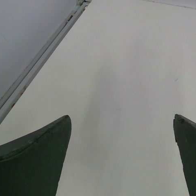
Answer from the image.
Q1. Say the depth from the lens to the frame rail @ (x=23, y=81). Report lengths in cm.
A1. I'd say 36.2 cm.

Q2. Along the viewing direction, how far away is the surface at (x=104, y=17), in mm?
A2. That's 418 mm.

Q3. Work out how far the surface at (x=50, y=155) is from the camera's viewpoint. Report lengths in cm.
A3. Depth: 11.0 cm.

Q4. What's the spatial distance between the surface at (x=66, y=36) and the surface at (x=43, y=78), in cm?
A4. 12.2 cm

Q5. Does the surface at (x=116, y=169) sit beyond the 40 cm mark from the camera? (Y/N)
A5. N

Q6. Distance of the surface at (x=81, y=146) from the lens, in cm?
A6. About 24.5 cm from the camera.

